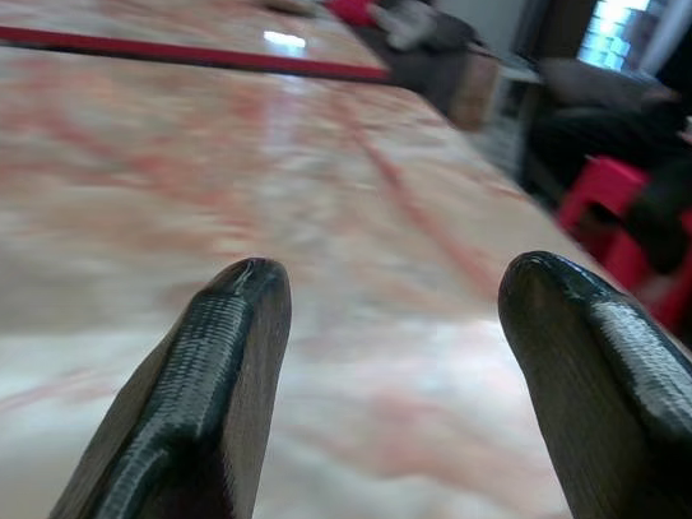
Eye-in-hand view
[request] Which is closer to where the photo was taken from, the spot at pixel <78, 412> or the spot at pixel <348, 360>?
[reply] the spot at pixel <78, 412>
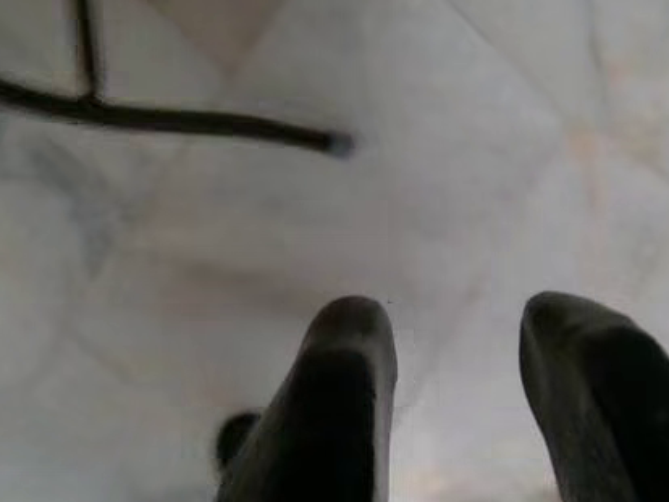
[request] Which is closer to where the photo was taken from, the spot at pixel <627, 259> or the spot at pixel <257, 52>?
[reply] the spot at pixel <627, 259>
